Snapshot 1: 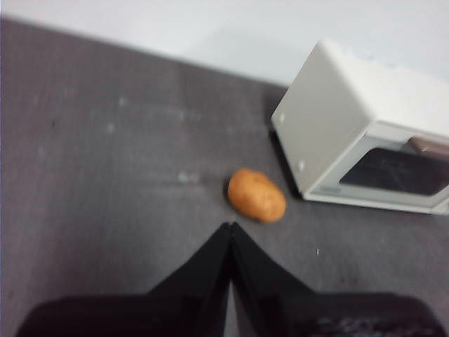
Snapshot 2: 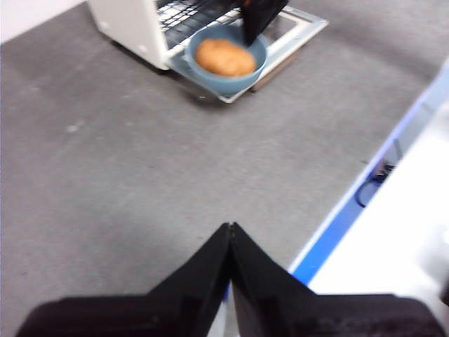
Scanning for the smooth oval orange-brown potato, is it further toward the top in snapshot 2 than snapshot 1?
yes

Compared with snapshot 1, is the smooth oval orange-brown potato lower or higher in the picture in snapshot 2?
higher

